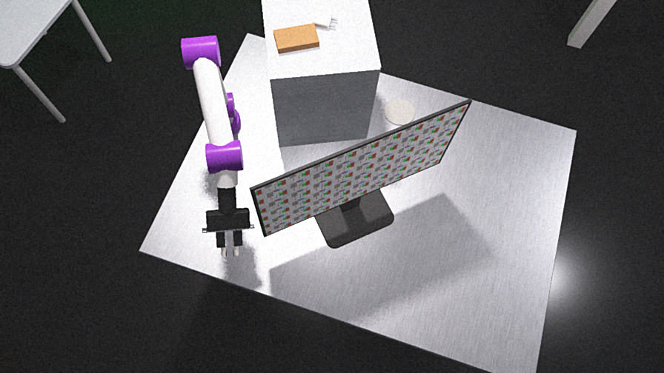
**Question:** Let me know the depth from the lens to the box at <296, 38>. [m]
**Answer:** about 1.31 m

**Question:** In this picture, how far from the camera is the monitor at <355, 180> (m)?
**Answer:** about 1.31 m

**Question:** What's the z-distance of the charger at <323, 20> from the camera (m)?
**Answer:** about 1.34 m

